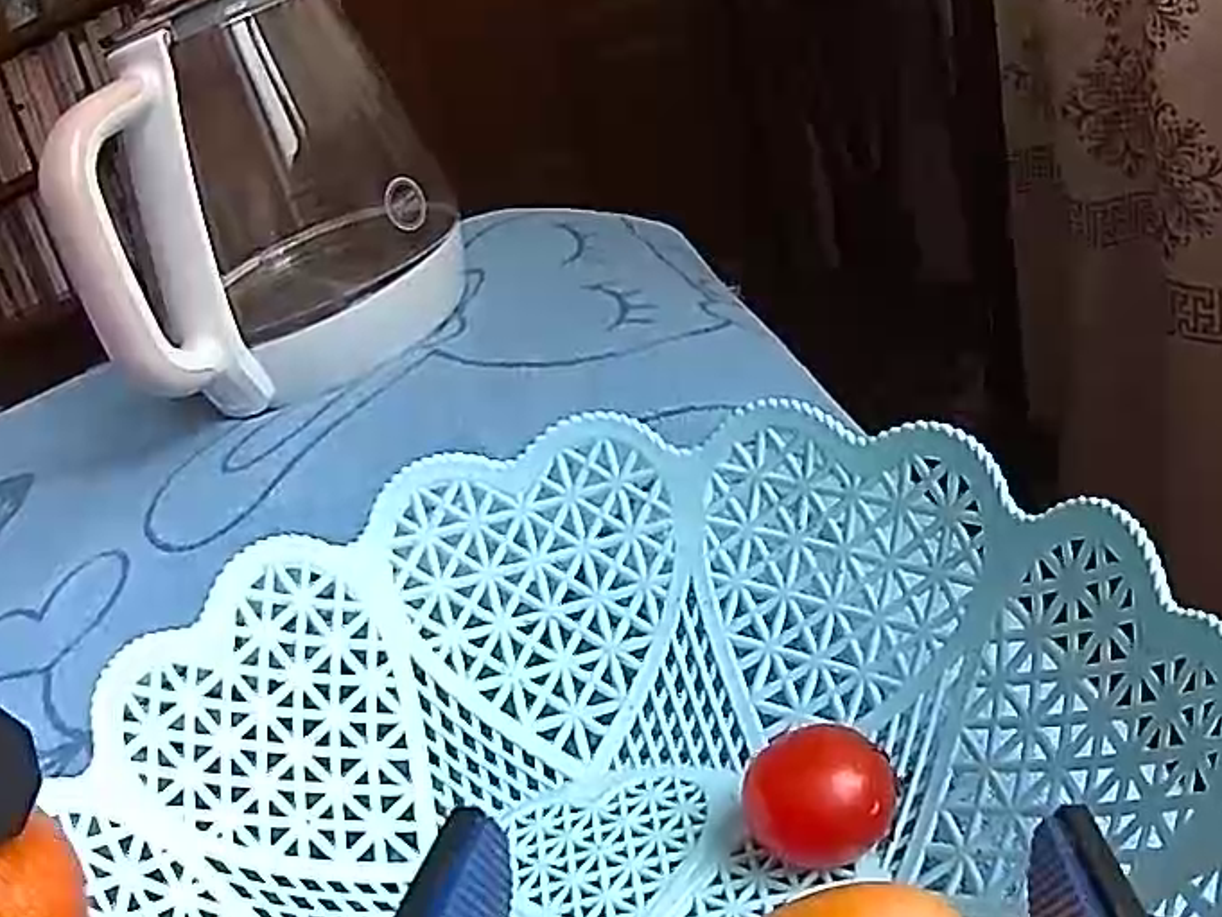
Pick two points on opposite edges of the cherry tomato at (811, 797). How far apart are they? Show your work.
Actual size ≈ 2.8 cm
Edges: (741, 797), (896, 797)
Size in the image = 896 - 741 = 155 px
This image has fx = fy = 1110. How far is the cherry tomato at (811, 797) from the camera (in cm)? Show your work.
Depth = focal length * actual size / size in the image = 1110 * 2.8 / 155 = 20.1 cm
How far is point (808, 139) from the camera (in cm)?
132.2
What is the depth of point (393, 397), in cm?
41.8
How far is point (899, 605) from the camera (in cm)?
22.3
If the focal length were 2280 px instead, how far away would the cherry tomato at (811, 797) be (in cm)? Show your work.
Depth = focal length * actual size / size in the image = 2280 * 2.8 / 155 = 41.2 cm
